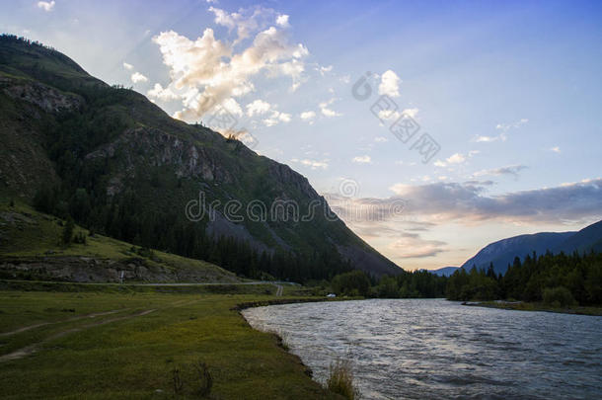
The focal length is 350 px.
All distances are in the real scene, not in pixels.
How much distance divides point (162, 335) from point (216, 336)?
15.0 ft

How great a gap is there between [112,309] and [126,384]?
126 ft

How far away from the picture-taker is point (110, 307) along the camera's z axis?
50.4m

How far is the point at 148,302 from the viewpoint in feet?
209

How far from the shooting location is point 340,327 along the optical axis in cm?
5244

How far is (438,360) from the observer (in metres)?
30.1

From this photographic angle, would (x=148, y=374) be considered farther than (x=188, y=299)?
No

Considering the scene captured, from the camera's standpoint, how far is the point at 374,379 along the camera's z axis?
2308 cm

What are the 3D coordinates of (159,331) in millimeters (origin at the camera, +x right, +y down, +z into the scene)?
(-12972, 12023, 32188)

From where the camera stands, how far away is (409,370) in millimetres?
26031

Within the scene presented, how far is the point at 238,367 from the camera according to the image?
20.2m

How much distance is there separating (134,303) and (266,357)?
45.1 m

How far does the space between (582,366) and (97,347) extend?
122ft

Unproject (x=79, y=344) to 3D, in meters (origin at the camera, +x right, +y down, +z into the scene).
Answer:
(-15.73, 10.23, 24.95)

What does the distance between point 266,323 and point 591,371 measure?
39206mm

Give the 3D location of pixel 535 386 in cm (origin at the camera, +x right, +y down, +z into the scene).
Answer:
(1509, 1201, 2262)

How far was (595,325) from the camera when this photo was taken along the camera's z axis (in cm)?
6025

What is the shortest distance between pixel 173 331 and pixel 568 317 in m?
83.3

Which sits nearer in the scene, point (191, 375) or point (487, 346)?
point (191, 375)

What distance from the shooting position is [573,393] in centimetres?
2141

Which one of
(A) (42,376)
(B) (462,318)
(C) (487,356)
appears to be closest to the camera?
(A) (42,376)

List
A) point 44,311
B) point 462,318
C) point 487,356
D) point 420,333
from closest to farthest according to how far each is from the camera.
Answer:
1. point 487,356
2. point 44,311
3. point 420,333
4. point 462,318

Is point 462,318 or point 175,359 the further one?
point 462,318
